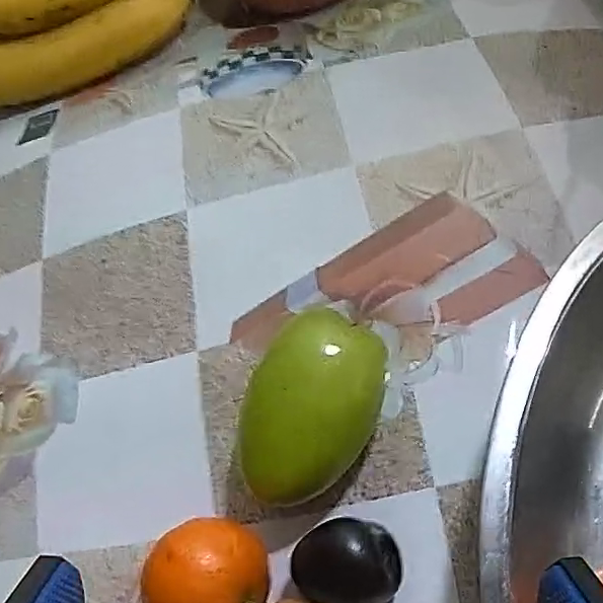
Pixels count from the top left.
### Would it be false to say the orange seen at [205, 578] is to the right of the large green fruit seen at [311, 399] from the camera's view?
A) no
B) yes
B)

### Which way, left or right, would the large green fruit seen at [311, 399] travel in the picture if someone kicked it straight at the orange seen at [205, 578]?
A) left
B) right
A)

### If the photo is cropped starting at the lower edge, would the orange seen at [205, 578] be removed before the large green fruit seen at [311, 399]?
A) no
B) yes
B)

